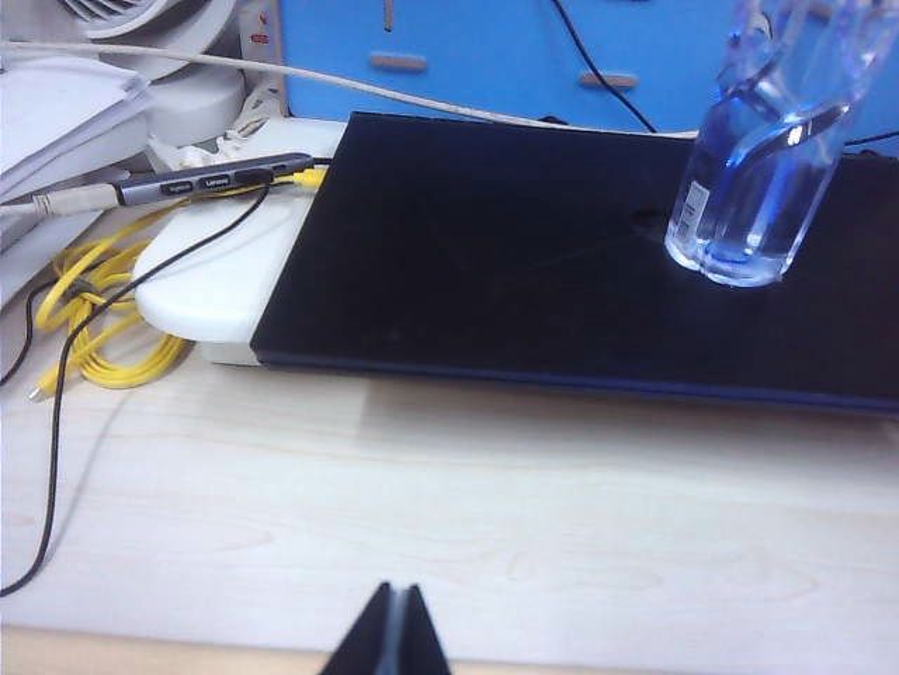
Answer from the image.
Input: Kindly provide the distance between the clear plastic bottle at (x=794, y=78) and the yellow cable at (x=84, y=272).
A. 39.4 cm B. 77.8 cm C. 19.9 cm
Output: A
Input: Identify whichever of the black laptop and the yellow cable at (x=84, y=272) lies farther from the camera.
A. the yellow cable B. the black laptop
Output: A
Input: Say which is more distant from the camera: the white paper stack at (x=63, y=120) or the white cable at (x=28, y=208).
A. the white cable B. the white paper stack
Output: B
